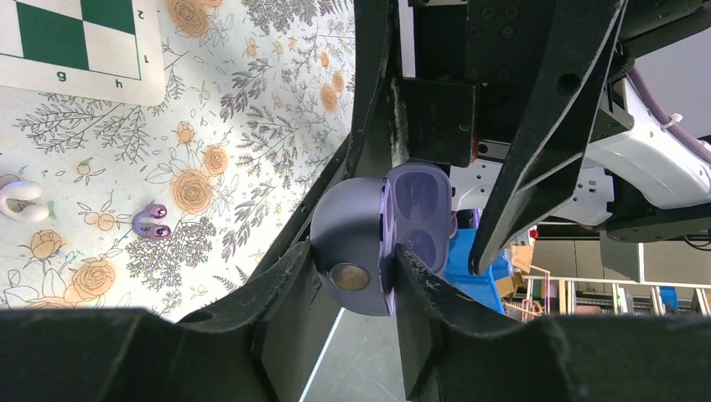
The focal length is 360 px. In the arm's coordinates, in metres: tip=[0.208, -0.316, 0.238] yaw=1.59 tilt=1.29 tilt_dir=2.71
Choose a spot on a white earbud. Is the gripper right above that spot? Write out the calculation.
White earbud: pixel (18, 190)
Spot straight below the gripper: (105, 256)
Gap right in the image ≈ -0.057 m
Gap up in the image ≈ 0.039 m
Image right, in the arm's axes = (cos(yaw), sin(yaw)) = (cos(1.59), sin(1.59)) = (-0.019, 1.000)
Image up, in the arm's axes = (-sin(yaw), cos(yaw)) = (-1.000, -0.019)
Move = gap right × image right + gap up × image up = -0.057 × (-0.019, 1.000) + 0.039 × (-1.000, -0.019) = (-0.038, -0.058) m
Goal = tip + move = (0.208, -0.316) + (-0.038, -0.058) = (0.170, -0.374) m
Distance to move = √((-0.038)² + (-0.058)²) = 0.069 m
Lined up (within 0.02 m)? 0.069 ≥ 0.02, so no
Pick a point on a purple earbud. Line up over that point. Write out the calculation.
Purple earbud: pixel (156, 232)
Spot straight below the gripper: (105, 256)
Gap right in the image ≈ 0.031 m
Gap up in the image ≈ 0.020 m
Image right, in the arm's axes = (cos(yaw), sin(yaw)) = (cos(1.59), sin(1.59)) = (-0.019, 1.000)
Image up, in the arm's axes = (-sin(yaw), cos(yaw)) = (-1.000, -0.019)
Move = gap right × image right + gap up × image up = 0.031 × (-0.019, 1.000) + 0.020 × (-1.000, -0.019) = (-0.021, 0.031) m
Goal = tip + move = (0.208, -0.316) + (-0.021, 0.031) = (0.187, -0.285) m
Distance to move = √((-0.021)² + 0.031²) = 0.037 m
Lined up before moving (within 0.02 m)? 0.037 ≥ 0.02, so no
